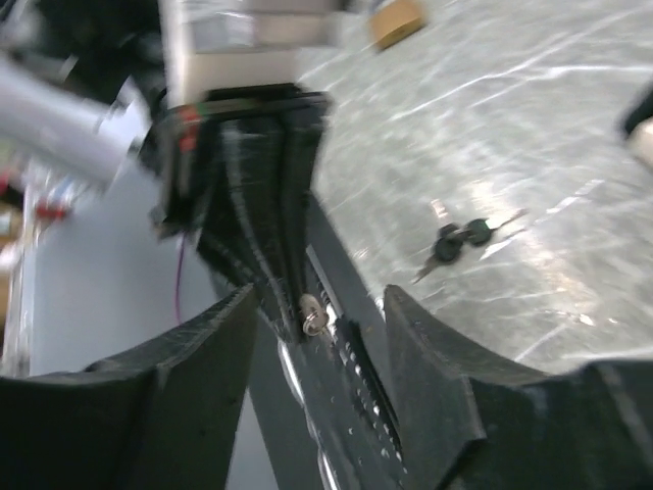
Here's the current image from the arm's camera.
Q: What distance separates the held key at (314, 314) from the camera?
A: 20.6 cm
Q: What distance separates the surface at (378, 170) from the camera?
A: 43.6 cm
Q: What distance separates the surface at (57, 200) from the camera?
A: 77.3 cm
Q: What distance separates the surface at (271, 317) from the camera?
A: 22.1 cm
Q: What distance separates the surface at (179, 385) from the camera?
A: 7.2 cm
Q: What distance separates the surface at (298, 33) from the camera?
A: 14.0 cm
